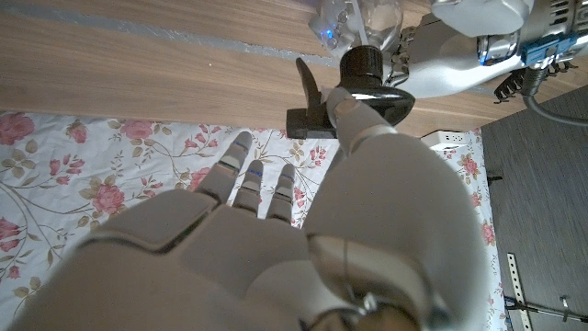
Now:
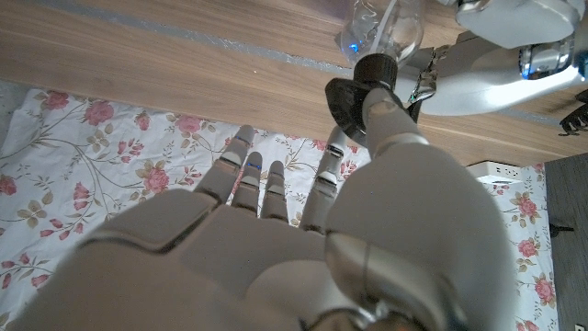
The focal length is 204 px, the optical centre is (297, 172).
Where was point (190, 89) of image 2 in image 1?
[134, 90]
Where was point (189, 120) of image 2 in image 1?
[138, 125]
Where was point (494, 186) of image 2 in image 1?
[444, 152]
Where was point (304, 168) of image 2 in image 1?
[275, 160]
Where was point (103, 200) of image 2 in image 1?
[41, 234]
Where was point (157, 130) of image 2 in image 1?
[99, 140]
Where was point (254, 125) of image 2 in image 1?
[215, 122]
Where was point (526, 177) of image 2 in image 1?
[468, 141]
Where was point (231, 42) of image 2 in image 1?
[177, 33]
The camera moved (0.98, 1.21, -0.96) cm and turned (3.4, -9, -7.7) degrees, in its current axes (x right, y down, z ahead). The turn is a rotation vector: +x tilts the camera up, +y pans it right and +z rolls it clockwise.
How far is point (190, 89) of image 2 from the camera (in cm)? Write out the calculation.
Same point in image 1: (134, 90)
Lens distortion: small, but non-square pixels can throw off triangulation
Depth ~ 43.1 cm
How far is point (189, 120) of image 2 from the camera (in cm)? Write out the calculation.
Same point in image 1: (138, 125)
Lens distortion: small
Without the rotation = (138, 125) rotated by (-3.4, 9, 7.7) degrees = (192, 125)
Shift in y = 125 - 120 = 5 px, too small to triangulate
Depth ~ 55.1 cm
